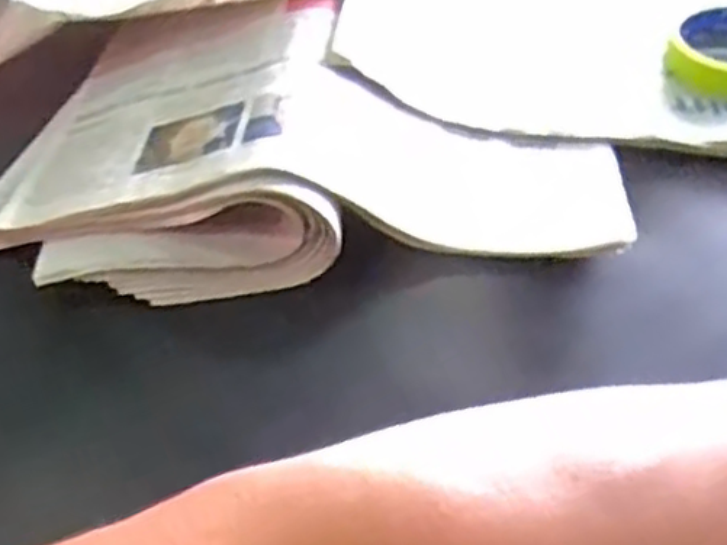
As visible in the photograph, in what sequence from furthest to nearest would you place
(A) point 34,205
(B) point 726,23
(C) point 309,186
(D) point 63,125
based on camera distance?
1. (B) point 726,23
2. (D) point 63,125
3. (A) point 34,205
4. (C) point 309,186

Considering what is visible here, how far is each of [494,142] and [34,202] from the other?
9.40 inches

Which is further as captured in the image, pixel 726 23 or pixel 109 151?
pixel 726 23

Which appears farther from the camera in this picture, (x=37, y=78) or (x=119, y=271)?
(x=37, y=78)

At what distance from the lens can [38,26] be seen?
54.3 centimetres

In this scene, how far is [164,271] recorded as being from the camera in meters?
0.422

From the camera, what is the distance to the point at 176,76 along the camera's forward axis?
1.676 feet

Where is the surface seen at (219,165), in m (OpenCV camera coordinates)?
(-0.066, -0.049, 0.425)

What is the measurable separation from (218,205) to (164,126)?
0.262 ft

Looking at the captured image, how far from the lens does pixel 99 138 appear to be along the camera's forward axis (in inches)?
19.20

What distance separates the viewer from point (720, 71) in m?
0.540

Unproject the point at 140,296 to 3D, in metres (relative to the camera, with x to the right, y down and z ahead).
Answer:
(-0.102, 0.011, 0.421)

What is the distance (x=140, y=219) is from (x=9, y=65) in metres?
0.199

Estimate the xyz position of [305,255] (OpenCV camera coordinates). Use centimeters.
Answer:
(-2.6, -0.8, 42.2)

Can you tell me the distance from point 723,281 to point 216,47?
289 millimetres

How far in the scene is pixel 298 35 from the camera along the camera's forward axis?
0.512 m

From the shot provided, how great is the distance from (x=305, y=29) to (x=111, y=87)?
117 mm

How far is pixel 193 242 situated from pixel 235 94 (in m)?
0.097

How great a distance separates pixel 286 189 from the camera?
0.410 metres

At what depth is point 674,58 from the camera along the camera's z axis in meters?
0.549

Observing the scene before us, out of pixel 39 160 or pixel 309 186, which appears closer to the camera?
pixel 309 186

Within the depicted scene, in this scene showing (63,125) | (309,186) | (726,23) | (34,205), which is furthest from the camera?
(726,23)

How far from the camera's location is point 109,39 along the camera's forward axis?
1.785 ft
